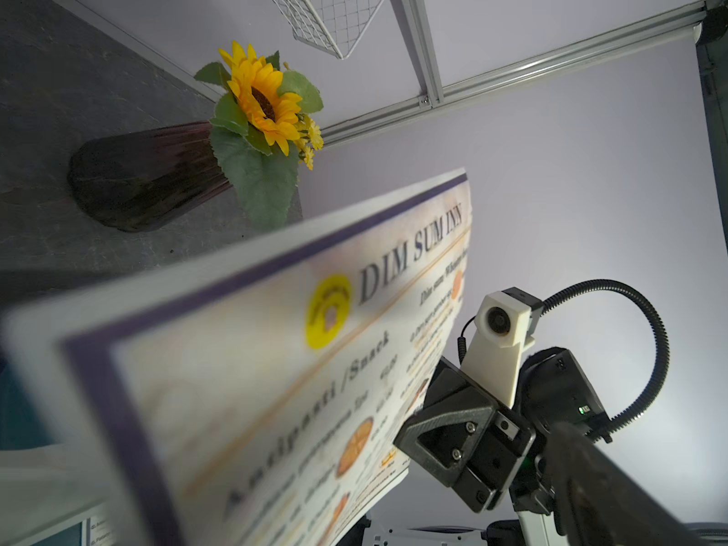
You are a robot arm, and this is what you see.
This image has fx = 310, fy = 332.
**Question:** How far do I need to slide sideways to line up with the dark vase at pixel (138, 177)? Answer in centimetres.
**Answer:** Left 27.9 centimetres

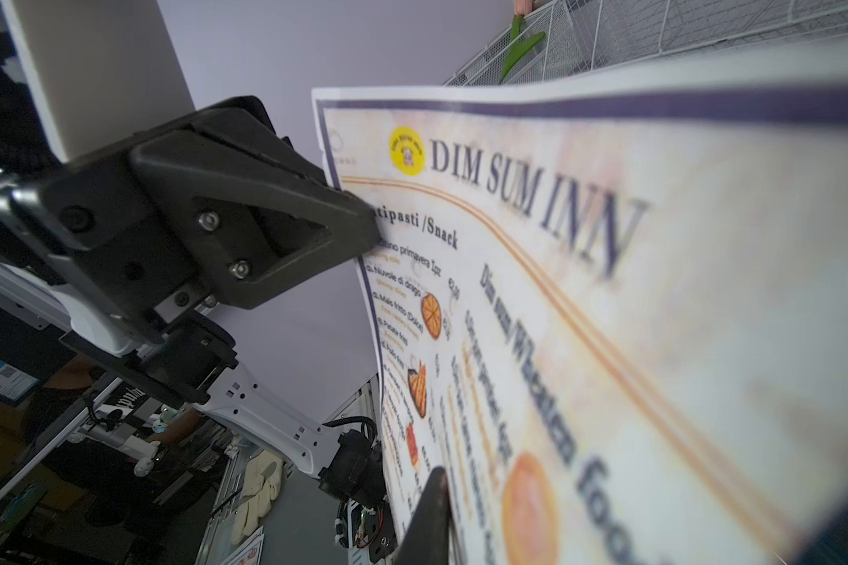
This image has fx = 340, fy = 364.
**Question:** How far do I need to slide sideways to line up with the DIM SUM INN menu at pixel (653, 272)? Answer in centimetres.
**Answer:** Right 2.4 centimetres

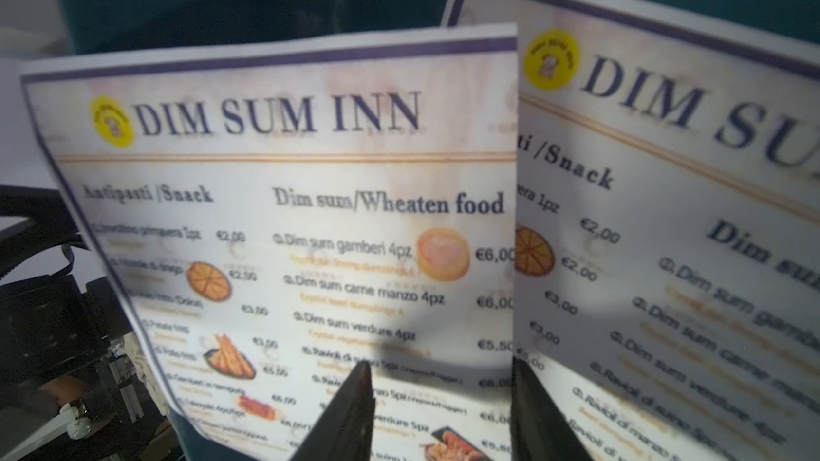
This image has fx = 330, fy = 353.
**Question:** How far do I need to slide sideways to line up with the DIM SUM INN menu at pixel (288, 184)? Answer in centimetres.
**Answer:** Left 3.6 centimetres

